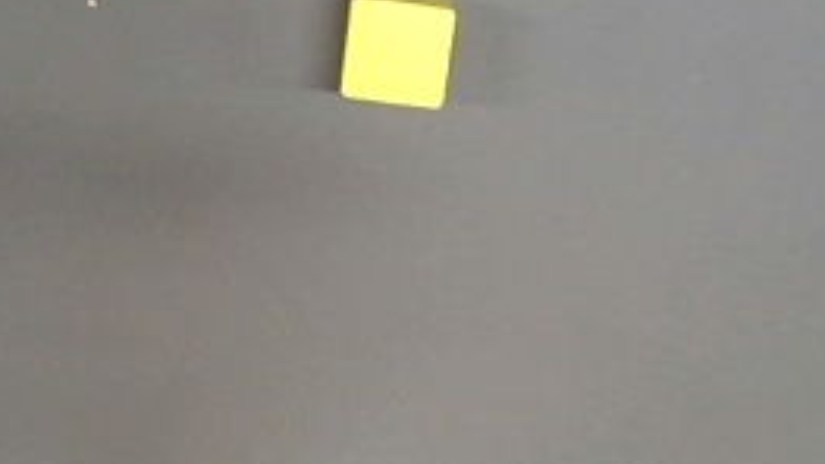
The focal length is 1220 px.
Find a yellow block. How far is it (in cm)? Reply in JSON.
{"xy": [403, 29], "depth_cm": 56.6}
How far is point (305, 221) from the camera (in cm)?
63.9
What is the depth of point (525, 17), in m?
0.614
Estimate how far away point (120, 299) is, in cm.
65.1
